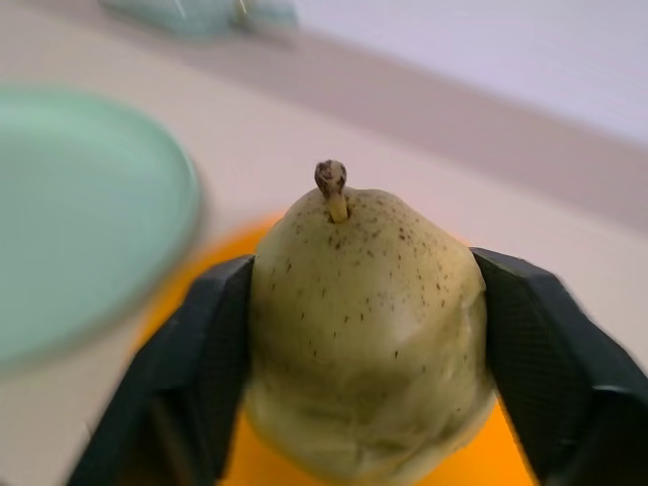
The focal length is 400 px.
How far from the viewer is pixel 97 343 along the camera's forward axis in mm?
163

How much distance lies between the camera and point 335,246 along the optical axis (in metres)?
0.078

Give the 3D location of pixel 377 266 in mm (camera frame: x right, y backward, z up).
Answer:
(11, -75, -4)

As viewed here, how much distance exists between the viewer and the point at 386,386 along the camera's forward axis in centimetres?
7.2

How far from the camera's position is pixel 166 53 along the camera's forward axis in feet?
1.279

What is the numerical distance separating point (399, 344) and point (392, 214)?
1.07 inches

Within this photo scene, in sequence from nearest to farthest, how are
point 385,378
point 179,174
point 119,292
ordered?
point 385,378 → point 119,292 → point 179,174

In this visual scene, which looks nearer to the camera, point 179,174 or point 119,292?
point 119,292

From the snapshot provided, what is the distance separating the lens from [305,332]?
0.075 meters

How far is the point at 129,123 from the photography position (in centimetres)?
26.2

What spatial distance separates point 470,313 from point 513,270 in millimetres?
12

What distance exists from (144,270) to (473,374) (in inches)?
6.12

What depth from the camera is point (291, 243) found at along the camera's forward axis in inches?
3.25

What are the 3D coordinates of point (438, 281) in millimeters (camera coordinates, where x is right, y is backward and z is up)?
(23, -78, -8)

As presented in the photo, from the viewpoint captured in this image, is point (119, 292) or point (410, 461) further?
point (119, 292)

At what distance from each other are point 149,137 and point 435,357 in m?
0.244

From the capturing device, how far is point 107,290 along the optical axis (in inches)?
6.97

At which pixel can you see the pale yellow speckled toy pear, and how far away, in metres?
[367, 328], 0.072 metres
